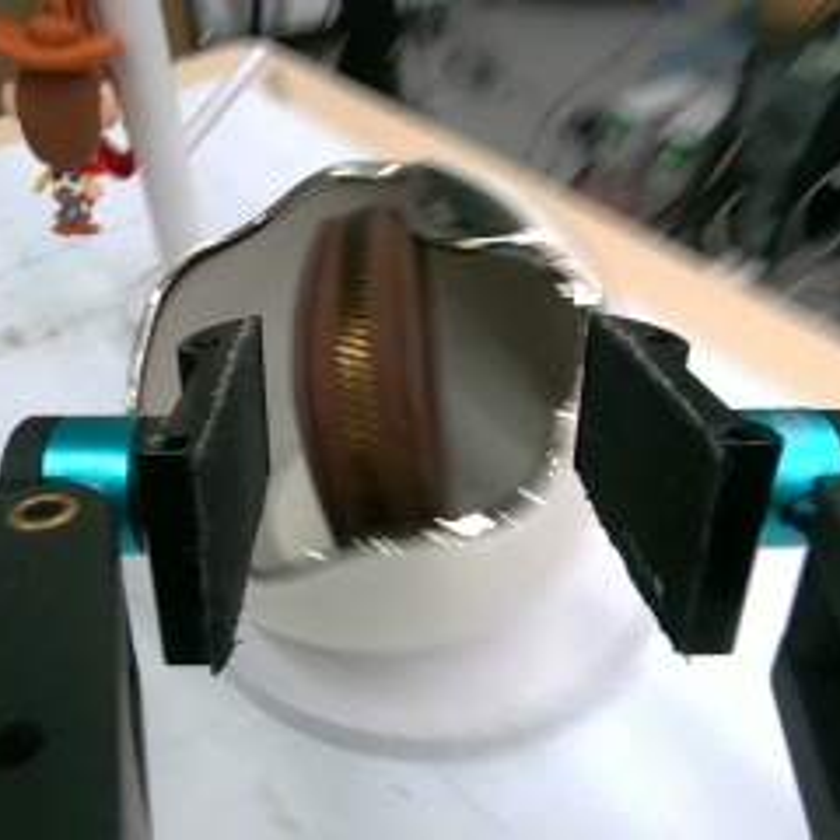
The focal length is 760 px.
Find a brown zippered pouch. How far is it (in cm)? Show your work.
Position in the image: (376, 376)
Opposite edges: (299, 384), (431, 368)
Size in pixels = √((431 − 299)² + (384 − 368)²) = 133 px
Actual size ≈ 2.7 cm
Depth = focal length × actual size ÷ size in pixels = 760 × 2.7 ÷ 133 = 15.4 cm
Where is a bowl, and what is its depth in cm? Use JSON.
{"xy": [201, 306], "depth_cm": 21.8}
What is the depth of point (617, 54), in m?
2.09
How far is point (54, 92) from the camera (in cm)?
23.8
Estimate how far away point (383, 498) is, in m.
0.15
